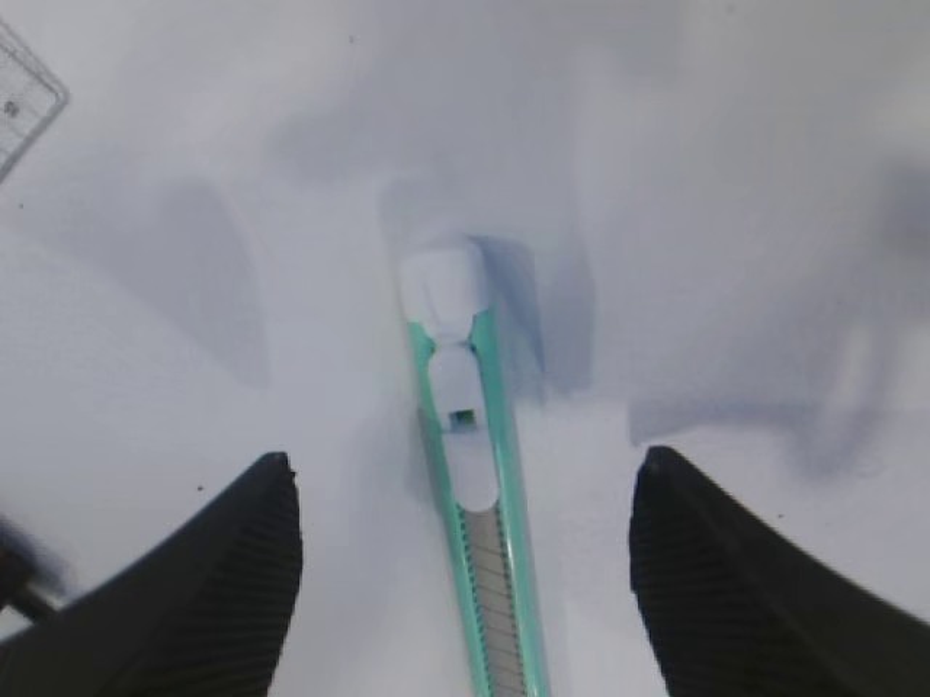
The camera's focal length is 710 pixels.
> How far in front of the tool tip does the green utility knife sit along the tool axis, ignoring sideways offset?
0.4 inches
